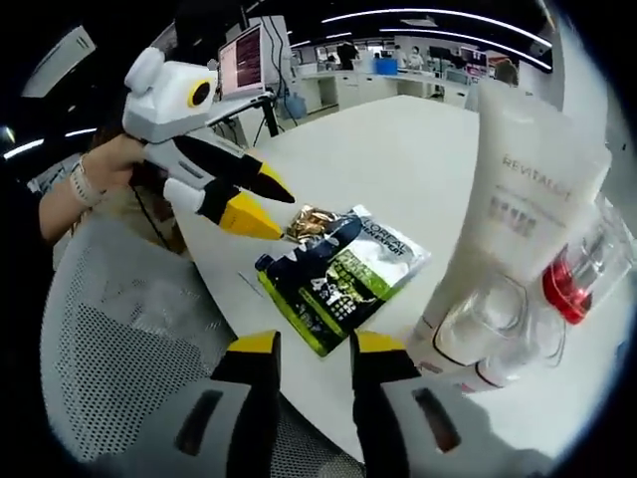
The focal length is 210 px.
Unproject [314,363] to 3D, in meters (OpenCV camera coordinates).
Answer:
(-0.002, 0.106, 0.156)

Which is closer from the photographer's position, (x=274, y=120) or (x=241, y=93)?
(x=241, y=93)

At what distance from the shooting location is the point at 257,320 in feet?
0.63

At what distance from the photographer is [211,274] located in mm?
242

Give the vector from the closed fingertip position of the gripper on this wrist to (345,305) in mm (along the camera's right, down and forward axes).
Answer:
(16, 6, 59)

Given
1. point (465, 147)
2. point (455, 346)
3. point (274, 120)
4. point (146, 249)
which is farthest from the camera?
point (274, 120)

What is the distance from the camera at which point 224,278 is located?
23.5 cm

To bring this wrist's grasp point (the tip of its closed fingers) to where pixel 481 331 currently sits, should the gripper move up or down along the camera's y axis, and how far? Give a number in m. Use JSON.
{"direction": "up", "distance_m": 0.022}

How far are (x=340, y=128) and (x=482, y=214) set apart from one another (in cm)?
53.5

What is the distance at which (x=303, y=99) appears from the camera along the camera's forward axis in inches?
117.53

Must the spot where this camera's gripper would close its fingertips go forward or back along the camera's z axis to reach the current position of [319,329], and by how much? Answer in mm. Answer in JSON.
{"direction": "forward", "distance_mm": 48}

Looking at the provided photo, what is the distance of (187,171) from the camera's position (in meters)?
0.12

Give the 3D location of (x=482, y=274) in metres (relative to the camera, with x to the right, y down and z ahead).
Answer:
(0.075, 0.016, 0.073)

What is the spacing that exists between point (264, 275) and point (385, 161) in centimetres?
29.4

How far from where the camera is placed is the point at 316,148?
43.9 cm

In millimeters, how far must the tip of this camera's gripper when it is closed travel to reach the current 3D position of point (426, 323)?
69

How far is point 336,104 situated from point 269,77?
4.674ft

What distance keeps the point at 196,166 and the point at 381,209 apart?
22.6 cm

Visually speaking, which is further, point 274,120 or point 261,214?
point 274,120

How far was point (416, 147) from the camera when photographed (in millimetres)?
388

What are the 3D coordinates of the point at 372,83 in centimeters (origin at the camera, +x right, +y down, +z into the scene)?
(69.7, -192.6, 200.4)

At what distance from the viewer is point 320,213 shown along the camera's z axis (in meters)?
0.28

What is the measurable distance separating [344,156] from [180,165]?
1.076ft

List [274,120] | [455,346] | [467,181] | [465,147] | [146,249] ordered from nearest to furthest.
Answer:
[455,346], [146,249], [467,181], [465,147], [274,120]

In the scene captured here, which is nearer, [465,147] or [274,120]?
[465,147]

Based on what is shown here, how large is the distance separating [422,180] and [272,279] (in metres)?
0.27

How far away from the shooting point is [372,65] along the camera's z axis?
197.6 cm
